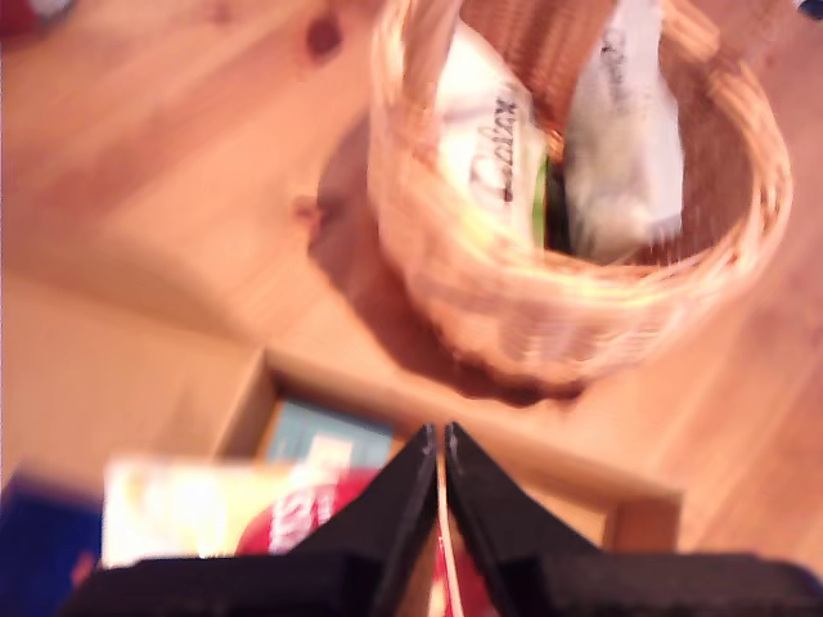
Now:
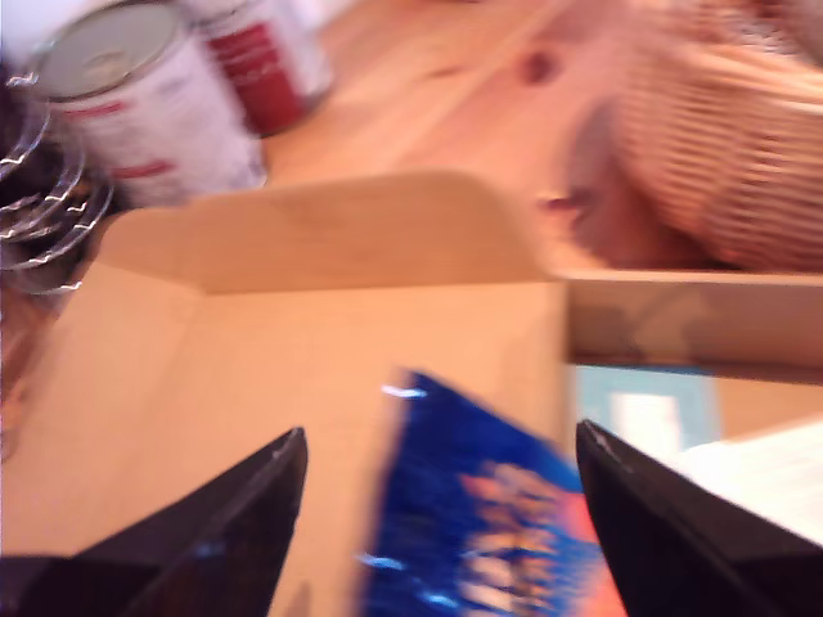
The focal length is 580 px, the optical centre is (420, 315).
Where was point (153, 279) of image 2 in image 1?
out of view
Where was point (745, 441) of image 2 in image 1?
hidden
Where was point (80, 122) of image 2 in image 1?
out of view
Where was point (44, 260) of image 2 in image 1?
out of view
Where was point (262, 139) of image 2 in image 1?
out of view
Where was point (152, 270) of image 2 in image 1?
out of view
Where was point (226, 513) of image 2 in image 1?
on the gripper
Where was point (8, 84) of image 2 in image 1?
out of view
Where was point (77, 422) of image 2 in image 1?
out of view
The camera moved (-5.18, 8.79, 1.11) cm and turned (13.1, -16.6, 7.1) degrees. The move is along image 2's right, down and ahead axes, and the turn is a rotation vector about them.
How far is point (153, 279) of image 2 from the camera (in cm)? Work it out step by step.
Same point in image 1: out of view, so can't triangulate
Depth ≈ 31.5 cm
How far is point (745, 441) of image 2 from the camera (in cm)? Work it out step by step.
Same point in image 1: hidden, so can't triangulate
Depth ≈ 26.0 cm
